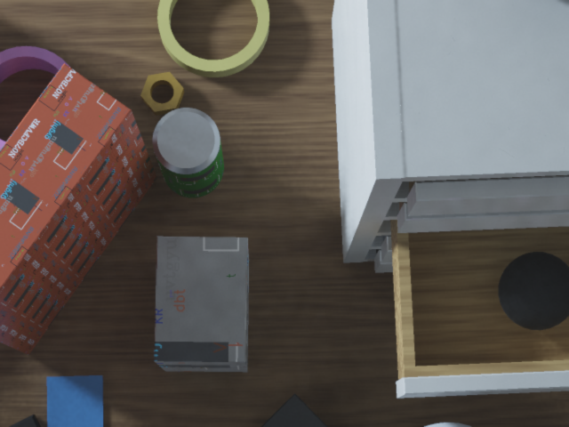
| the ball at (x=535, y=291) z-depth | 4.1 feet. |
| d(the can at (x=188, y=152), the ball at (x=535, y=291)) | 1.0 feet. |
| line length the point at (x=65, y=269) to the nut at (x=156, y=82) | 0.7 feet. |
| camera range to the nut at (x=156, y=82) | 5.0 feet. |
| distance from camera to the can at (x=188, y=152) | 4.5 feet. |
| distance camera to the box at (x=202, y=303) | 4.4 feet. |
| the point at (x=510, y=363) or the point at (x=42, y=393) nearer camera | The point at (x=510, y=363). |
